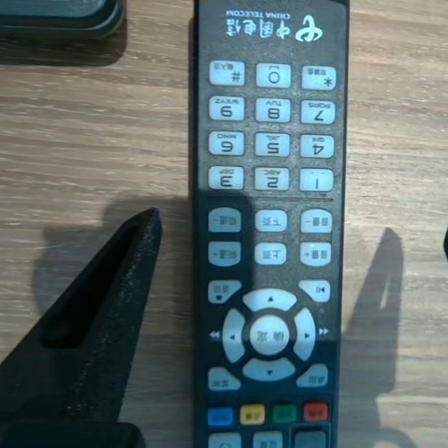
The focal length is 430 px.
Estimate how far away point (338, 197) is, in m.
0.138
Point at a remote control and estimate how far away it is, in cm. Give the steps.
Position in the image: (269, 164)
Edges: (192, 231), (343, 234)
Span in pixels = √((343 - 192)² + (234 - 231)²) = 151 px
Physical span ≈ 4.8 cm
Depth = focal length × physical span / span in pixels = 430 × 4.8 / 151 = 13.7 cm
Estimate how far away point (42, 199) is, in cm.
14.7
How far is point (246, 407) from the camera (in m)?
0.138
